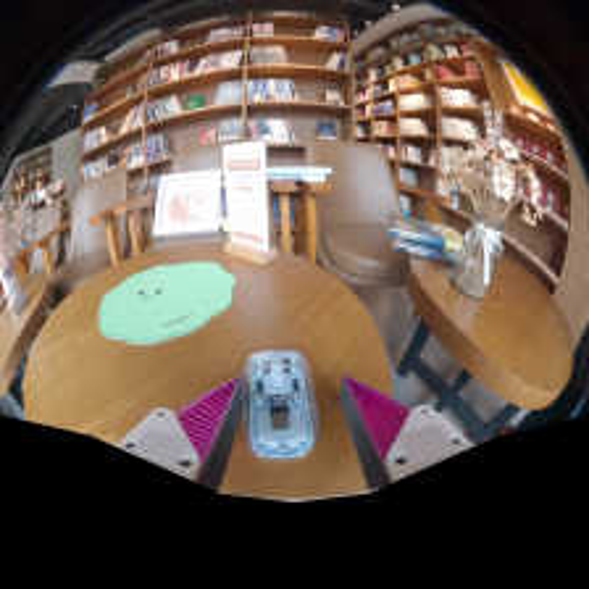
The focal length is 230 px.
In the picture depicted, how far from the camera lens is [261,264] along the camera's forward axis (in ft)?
1.350

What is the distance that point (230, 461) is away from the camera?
5.59 inches

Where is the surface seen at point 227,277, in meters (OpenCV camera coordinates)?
(-0.112, -0.027, 0.371)

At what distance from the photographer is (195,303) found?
0.311 metres

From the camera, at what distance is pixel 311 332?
0.271 m

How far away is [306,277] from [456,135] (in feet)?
7.319

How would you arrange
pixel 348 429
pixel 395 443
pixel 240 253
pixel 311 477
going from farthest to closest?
pixel 240 253 > pixel 348 429 > pixel 311 477 > pixel 395 443

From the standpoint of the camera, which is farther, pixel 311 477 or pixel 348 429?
pixel 348 429

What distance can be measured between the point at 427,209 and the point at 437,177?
4.714 ft

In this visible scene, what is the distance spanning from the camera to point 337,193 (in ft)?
3.161

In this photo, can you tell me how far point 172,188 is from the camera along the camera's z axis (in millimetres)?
832

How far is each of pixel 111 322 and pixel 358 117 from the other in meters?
4.478

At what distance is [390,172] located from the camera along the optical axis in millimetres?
985

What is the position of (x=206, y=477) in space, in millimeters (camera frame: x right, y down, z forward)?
(-35, 72, 62)

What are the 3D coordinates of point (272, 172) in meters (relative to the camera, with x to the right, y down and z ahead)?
(-0.073, -0.392, 0.669)

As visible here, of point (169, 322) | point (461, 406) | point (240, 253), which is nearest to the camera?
point (169, 322)

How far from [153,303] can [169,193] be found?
772 mm

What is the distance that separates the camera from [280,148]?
1766 millimetres

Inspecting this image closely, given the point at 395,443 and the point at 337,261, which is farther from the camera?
the point at 337,261

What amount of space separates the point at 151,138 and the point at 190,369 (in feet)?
6.817

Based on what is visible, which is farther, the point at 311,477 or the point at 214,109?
the point at 214,109

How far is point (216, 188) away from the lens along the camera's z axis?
2.828 ft

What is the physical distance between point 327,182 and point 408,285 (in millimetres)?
406
